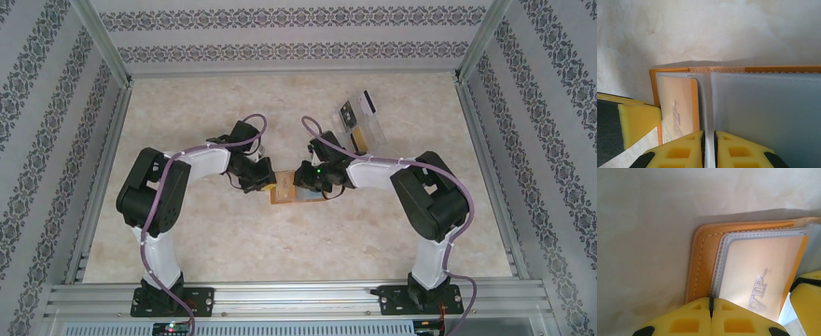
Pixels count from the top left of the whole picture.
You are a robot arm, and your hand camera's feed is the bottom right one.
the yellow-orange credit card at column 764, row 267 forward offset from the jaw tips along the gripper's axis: 1.4 cm
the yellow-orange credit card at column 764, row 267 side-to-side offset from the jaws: 2.9 cm to the right
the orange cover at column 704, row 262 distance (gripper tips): 2.9 cm
